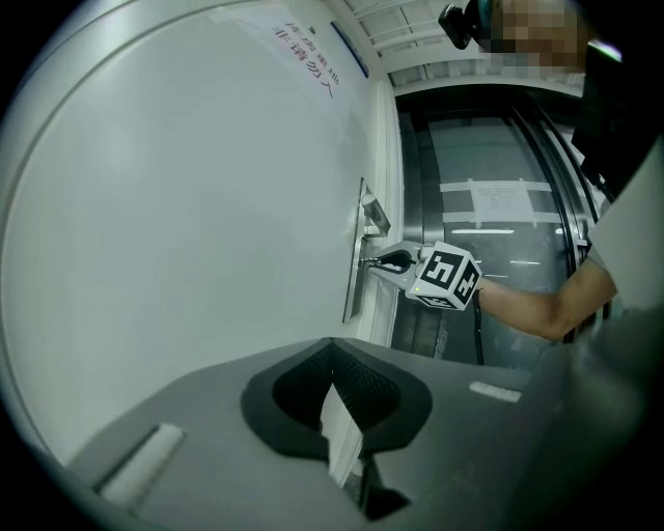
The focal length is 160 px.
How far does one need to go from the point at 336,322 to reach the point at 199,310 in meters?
0.220

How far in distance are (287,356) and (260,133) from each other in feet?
0.707

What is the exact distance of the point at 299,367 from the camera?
71mm

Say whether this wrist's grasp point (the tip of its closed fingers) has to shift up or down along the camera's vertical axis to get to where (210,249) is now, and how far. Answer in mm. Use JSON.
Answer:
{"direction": "up", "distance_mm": 64}

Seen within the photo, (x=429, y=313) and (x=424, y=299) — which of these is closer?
(x=424, y=299)

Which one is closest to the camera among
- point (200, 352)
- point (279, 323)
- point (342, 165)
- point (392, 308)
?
point (200, 352)

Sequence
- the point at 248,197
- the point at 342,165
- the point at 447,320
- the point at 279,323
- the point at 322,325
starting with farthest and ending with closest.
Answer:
the point at 447,320, the point at 342,165, the point at 322,325, the point at 279,323, the point at 248,197

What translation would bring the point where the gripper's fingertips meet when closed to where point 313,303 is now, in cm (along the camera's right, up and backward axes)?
(-3.9, -0.9, -11.7)

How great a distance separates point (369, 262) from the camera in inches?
13.27

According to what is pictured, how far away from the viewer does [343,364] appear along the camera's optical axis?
3.45 inches

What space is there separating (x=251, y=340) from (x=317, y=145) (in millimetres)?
287

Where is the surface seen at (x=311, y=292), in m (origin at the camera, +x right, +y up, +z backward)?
(-0.033, -0.045, -0.223)

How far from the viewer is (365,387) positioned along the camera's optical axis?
7.0cm

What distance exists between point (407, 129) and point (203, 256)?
3.913 feet

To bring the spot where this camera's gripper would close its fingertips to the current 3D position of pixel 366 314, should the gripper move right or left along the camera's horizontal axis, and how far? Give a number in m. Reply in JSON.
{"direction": "right", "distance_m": 0.068}

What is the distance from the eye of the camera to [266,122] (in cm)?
14.0

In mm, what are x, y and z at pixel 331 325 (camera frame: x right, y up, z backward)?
(-6, -112, -265)

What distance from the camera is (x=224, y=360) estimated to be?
119mm

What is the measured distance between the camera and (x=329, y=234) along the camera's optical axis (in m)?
0.252

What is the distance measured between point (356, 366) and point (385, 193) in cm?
44.1

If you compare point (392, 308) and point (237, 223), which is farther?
point (392, 308)

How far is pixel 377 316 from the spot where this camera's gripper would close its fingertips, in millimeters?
282

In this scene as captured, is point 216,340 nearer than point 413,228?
Yes

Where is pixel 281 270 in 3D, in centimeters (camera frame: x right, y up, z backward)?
(-6.3, -1.0, -17.9)

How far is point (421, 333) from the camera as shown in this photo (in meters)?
0.593

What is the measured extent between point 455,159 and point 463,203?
0.316 meters

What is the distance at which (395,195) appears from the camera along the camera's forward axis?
0.449 metres
